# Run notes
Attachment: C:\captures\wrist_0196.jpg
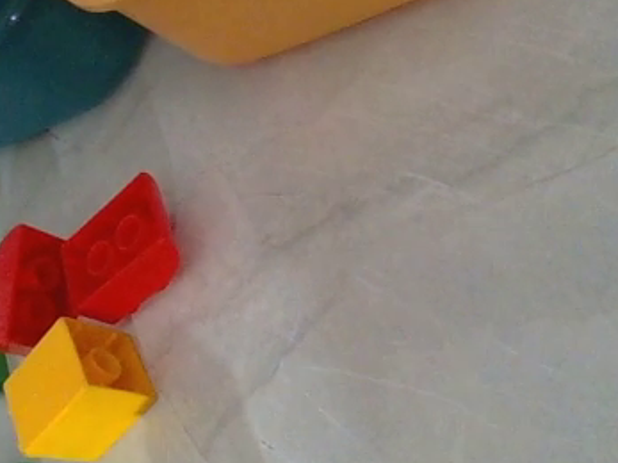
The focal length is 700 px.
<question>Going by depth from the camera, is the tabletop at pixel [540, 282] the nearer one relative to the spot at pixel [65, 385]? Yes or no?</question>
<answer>yes</answer>
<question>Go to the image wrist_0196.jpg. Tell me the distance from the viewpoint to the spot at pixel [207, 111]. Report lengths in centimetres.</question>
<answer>27 cm.</answer>
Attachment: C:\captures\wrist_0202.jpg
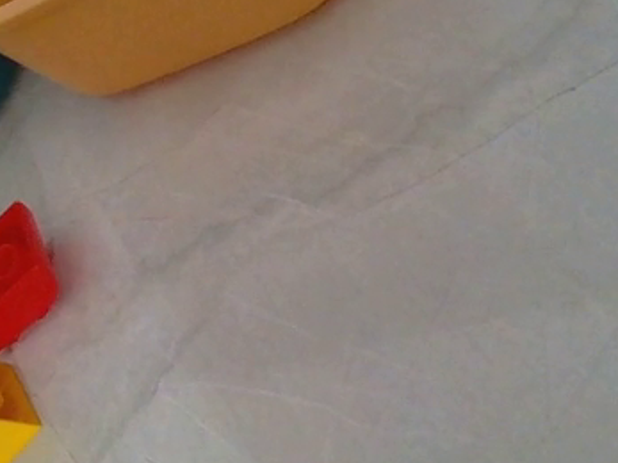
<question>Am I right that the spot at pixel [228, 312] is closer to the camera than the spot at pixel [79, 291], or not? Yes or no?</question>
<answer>yes</answer>
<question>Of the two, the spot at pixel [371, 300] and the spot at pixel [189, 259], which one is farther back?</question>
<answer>Farther: the spot at pixel [189, 259]</answer>
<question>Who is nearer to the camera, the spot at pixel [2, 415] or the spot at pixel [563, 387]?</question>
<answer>It's the spot at pixel [563, 387].</answer>
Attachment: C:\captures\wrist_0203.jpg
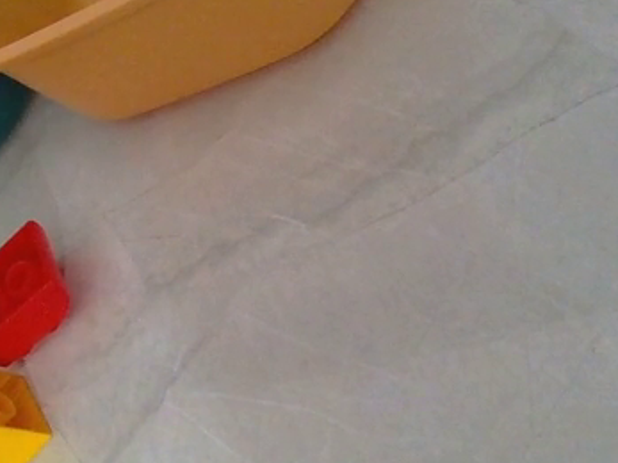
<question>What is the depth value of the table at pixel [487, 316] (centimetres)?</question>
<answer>About 19 cm from the camera.</answer>
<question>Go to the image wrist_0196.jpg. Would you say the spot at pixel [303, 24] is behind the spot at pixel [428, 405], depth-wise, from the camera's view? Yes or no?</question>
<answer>yes</answer>
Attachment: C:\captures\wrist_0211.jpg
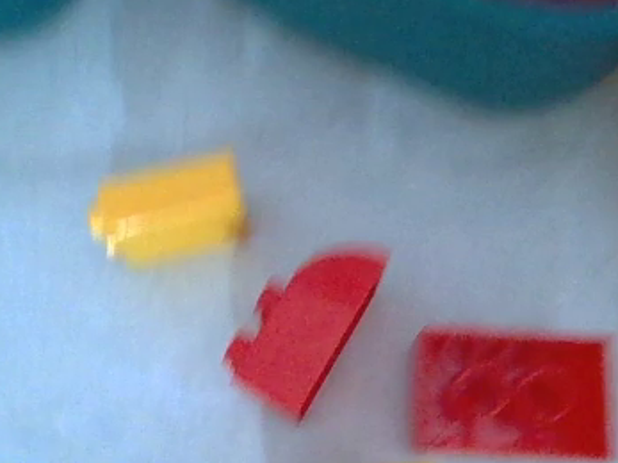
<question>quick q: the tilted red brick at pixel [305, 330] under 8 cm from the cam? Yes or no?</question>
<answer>no</answer>
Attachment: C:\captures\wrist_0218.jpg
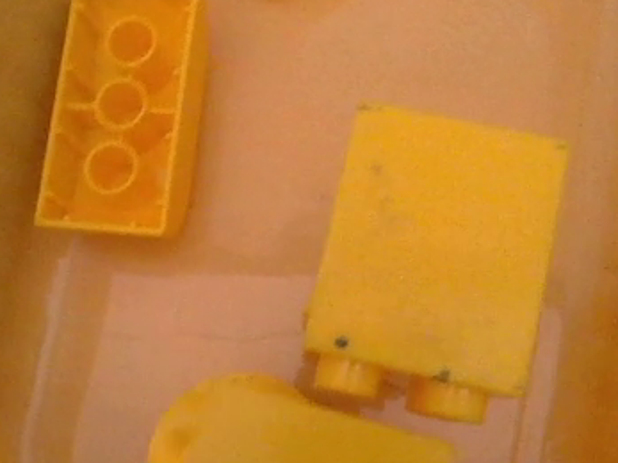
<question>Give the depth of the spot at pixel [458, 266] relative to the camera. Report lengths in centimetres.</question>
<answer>Estimated at 10 cm.</answer>
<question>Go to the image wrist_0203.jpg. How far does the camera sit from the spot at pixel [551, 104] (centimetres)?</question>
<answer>Roughly 20 cm from the viewpoint.</answer>
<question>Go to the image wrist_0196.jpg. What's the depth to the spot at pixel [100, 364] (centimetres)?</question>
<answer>Approximately 23 cm.</answer>
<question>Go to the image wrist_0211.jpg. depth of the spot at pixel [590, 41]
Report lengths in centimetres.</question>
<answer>18 cm.</answer>
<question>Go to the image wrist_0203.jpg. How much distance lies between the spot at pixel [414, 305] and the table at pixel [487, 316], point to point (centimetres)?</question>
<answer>2 cm or so.</answer>
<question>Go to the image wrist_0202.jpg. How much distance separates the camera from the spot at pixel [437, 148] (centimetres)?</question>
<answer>Close to 20 cm.</answer>
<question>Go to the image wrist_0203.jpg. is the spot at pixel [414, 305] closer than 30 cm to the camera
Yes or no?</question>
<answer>yes</answer>
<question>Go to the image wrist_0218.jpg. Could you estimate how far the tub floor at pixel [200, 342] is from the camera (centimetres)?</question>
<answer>About 18 cm.</answer>
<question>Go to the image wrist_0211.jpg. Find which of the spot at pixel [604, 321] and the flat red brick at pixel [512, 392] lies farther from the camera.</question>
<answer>The spot at pixel [604, 321] is deeper.</answer>
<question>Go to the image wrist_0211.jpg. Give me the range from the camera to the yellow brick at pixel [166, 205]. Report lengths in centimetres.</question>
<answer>Approximately 19 cm.</answer>
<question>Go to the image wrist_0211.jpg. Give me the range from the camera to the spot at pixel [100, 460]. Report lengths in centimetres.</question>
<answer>Its depth is about 19 cm.</answer>
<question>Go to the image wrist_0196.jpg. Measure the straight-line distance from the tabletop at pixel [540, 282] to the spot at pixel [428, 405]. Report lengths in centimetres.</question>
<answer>Close to 4 cm.</answer>
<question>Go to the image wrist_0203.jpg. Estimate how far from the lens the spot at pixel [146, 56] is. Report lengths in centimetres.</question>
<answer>It's about 23 cm away.</answer>
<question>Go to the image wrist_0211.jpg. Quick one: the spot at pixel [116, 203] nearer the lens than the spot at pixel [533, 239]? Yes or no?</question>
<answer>yes</answer>
